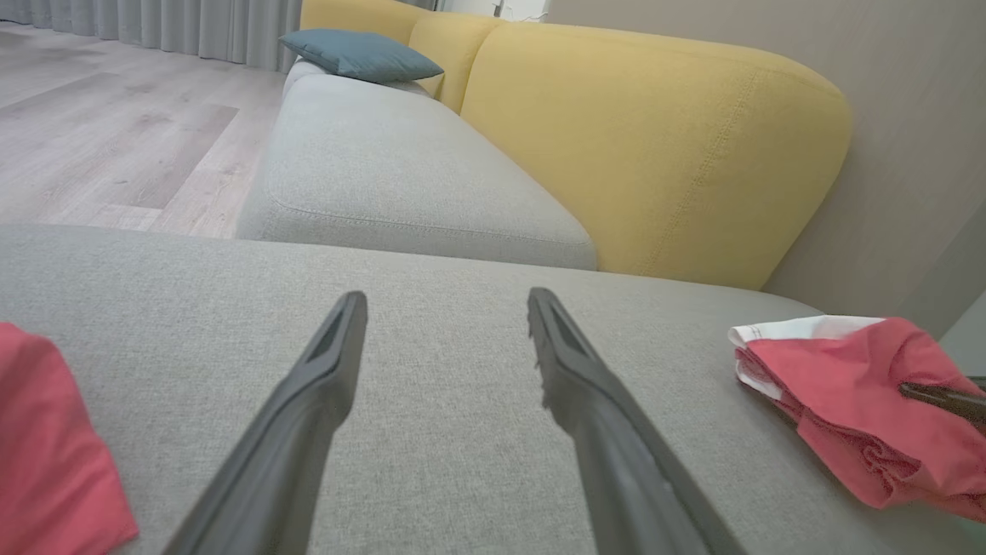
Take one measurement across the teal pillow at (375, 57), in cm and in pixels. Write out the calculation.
Actual size ≈ 65.5 cm
Edges: (280, 39), (442, 71)
Size in pixels = √((442 - 280)² + (71 - 39)²) = 165 px
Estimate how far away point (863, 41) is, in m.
0.643
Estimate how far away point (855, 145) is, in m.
0.647
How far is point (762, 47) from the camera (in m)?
0.812
